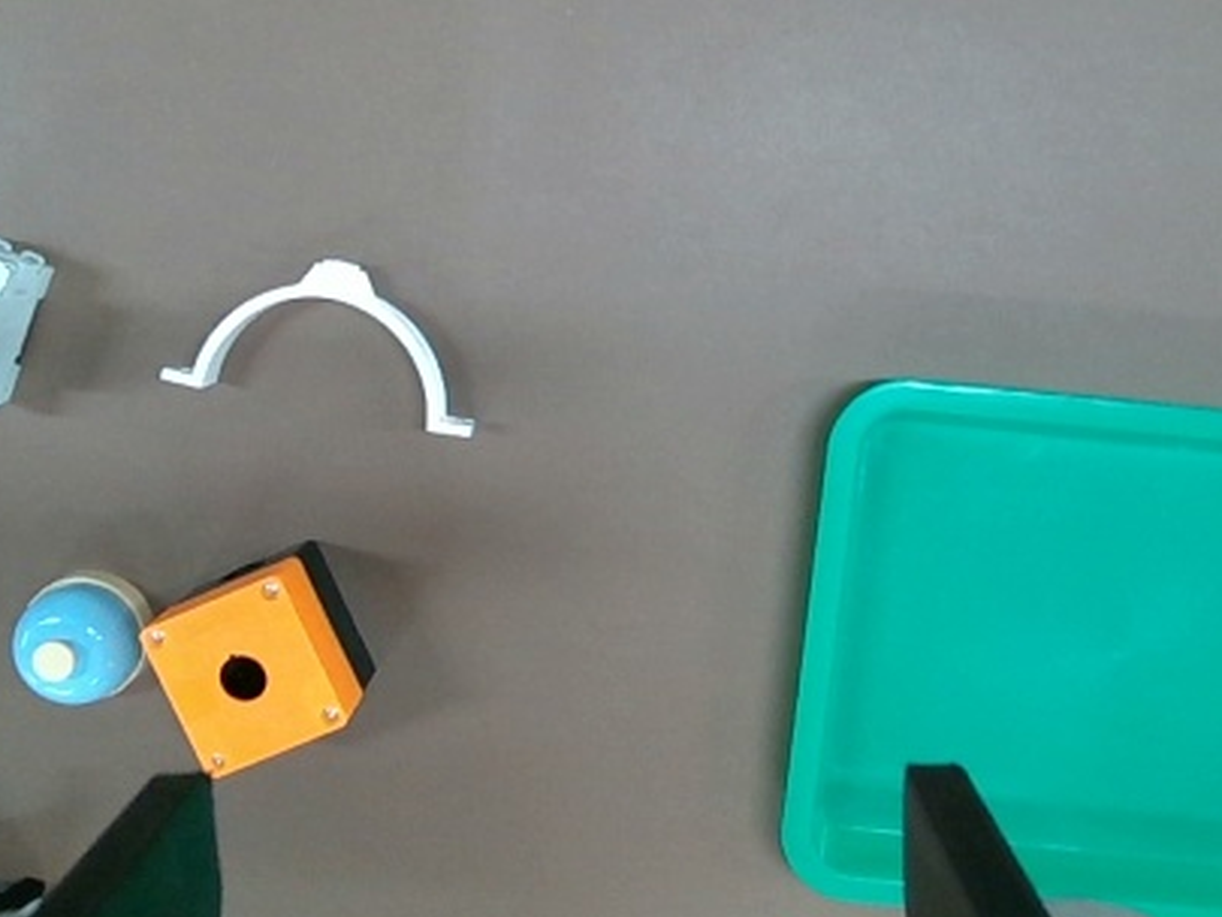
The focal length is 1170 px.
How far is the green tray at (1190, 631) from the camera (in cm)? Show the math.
Actual size ≈ 25.4 cm
Edges: (1126, 903), (1175, 408)
Size in pixels = √((1175 − 1126)² + (903 − 408)²) = 497 px
Depth = focal length × actual size / size in pixels = 1170 × 25.4 / 497 = 59.8 cm
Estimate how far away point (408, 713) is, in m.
0.60
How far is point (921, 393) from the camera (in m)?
0.55
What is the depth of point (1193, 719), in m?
0.60
